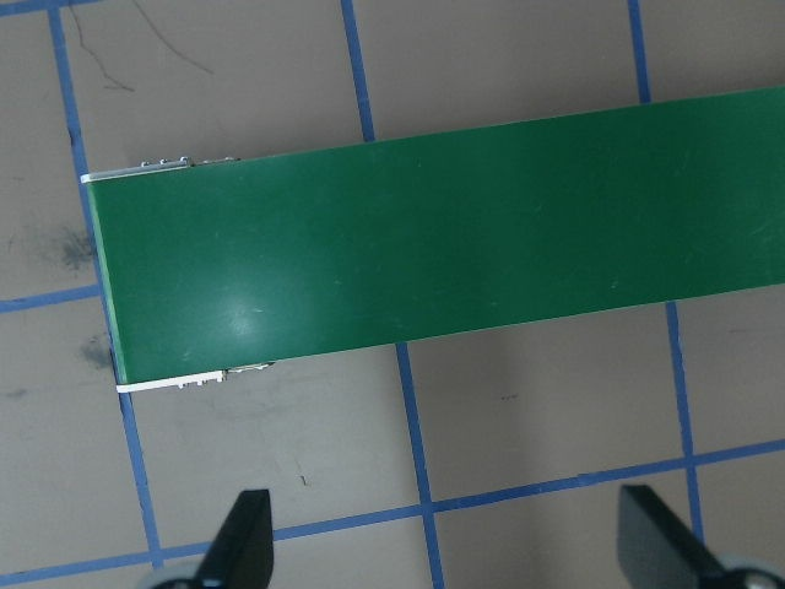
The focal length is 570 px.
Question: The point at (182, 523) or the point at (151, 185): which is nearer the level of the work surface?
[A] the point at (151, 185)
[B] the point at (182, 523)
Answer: B

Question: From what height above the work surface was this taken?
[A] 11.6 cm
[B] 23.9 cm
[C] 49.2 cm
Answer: C

